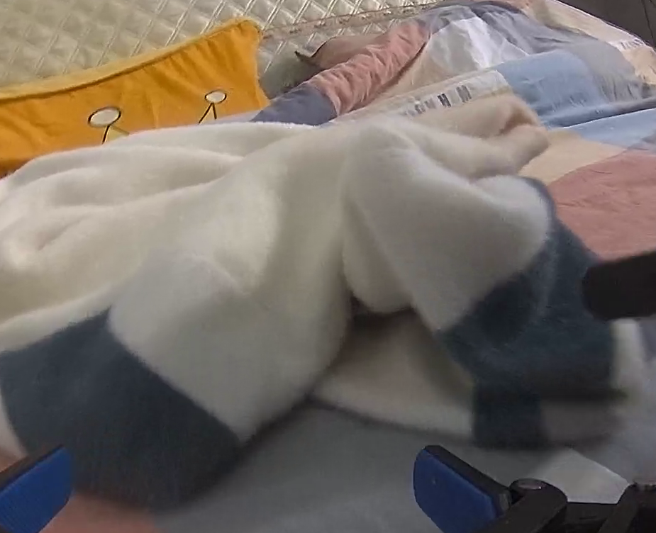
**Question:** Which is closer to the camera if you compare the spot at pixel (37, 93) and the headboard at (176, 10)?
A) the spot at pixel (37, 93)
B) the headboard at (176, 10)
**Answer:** A

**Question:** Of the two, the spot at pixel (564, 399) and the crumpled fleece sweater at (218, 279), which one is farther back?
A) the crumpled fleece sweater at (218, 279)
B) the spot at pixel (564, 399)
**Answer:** A

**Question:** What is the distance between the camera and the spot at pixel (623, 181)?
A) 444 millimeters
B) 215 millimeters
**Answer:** A

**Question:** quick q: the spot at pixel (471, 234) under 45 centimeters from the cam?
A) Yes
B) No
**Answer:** A

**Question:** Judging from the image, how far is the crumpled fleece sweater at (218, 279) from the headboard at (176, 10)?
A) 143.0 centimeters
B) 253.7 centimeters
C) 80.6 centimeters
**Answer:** C

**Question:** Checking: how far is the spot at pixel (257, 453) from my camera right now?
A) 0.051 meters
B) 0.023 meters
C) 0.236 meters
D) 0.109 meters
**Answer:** C

